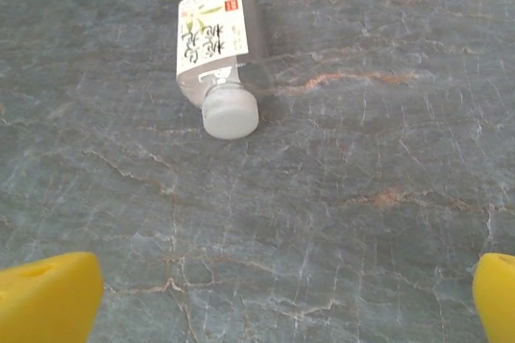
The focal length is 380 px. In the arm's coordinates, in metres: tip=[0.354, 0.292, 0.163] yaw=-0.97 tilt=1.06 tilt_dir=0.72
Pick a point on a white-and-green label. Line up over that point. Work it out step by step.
White-and-green label: at (212, 46)
Going straight down, the gripper lands at: (341, 332)
Offset right in the image ≈ -0.075 m
Offset up in the image ≈ 0.185 m
Image right, in the arm's axes = (cos(yaw), sin(yaw)) = (cos(-0.97), sin(-0.97)) = (0.565, -0.825)
Image up, in the arm's axes = (-sin(yaw), cos(yaw)) = (0.825, 0.565)
Move = offset right × image right + offset up × image up = -0.075 × (0.565, -0.825) + 0.185 × (0.825, 0.565) = (0.110, 0.166) m
New position = tip + move = (0.354, 0.292) + (0.110, 0.166) = (0.464, 0.458) m
Distance to move = √(0.110² + 0.166²) = 0.199 m
Already lined up (within 0.02 m)? 0.199 ≥ 0.02, so no
